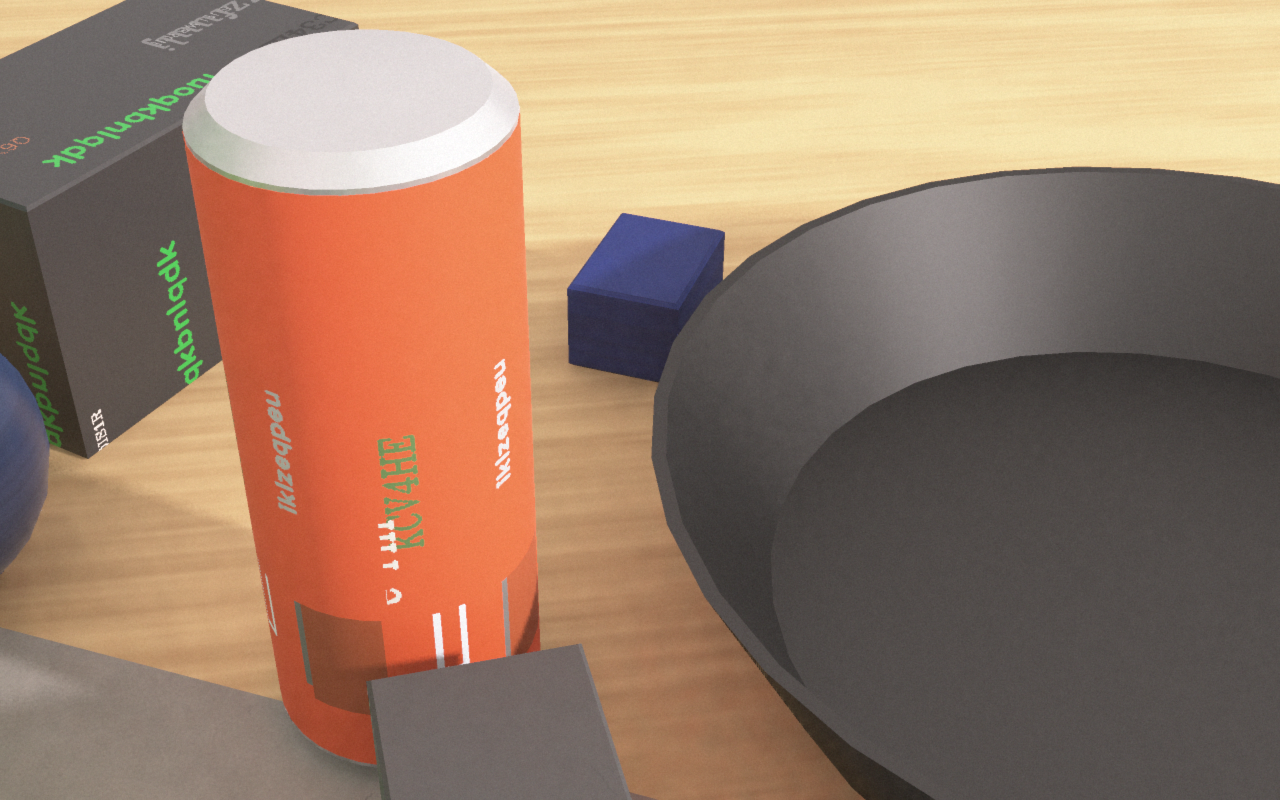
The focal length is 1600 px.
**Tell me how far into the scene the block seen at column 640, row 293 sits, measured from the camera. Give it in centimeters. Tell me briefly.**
Somewhere near 40.8 cm.

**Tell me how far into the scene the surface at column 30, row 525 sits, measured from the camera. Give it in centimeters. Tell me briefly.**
Somewhere near 33.7 cm.

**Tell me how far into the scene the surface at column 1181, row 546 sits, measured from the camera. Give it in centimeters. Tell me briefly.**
Somewhere near 36.2 cm.

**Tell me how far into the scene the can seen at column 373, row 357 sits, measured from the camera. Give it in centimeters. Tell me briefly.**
Somewhere near 25.1 cm.

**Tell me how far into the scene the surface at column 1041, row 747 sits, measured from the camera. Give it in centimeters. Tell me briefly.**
Somewhere near 31.4 cm.

